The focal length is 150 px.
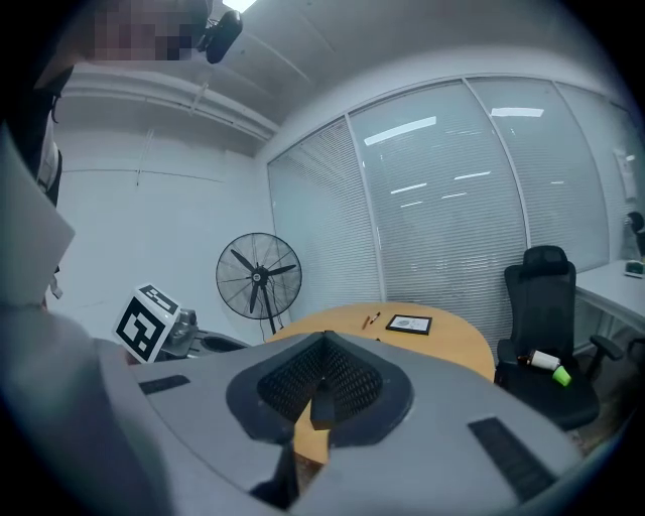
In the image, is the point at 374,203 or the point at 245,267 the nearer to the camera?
the point at 374,203

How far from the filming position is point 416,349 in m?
0.471

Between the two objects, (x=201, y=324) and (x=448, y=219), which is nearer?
(x=448, y=219)

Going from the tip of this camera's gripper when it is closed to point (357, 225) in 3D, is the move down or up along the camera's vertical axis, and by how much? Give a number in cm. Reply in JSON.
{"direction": "up", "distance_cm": 30.2}

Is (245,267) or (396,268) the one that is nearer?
(396,268)

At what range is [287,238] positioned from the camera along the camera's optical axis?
1536mm

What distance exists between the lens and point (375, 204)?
3.462 ft

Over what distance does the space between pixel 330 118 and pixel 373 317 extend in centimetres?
167.3

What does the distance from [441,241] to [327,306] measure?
1067 mm

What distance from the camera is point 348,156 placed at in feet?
3.644

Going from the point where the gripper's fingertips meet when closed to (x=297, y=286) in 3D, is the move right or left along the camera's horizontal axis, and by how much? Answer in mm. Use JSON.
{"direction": "left", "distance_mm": 217}

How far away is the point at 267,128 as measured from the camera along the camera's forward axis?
1.411 m

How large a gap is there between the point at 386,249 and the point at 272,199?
4.304 feet

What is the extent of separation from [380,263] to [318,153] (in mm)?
1115

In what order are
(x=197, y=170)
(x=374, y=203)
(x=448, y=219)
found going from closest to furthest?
(x=448, y=219)
(x=374, y=203)
(x=197, y=170)

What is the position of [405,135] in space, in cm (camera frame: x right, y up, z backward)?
(60.0, 88.9, -85.2)

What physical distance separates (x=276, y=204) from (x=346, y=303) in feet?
4.095

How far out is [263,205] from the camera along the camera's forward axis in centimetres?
166.7

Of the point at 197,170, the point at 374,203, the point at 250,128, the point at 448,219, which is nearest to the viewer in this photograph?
the point at 448,219

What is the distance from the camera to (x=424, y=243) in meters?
0.906

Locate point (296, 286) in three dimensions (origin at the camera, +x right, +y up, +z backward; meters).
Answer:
(-0.233, -0.260, -1.326)

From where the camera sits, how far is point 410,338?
21.53 inches

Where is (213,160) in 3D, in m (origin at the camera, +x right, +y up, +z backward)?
(-1.228, 1.083, -1.312)

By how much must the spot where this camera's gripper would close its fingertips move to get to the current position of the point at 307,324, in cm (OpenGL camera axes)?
(-8.5, -34.9, -76.8)

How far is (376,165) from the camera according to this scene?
1006 millimetres

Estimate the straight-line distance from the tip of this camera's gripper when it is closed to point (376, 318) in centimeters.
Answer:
81.0

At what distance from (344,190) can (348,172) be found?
0.506ft
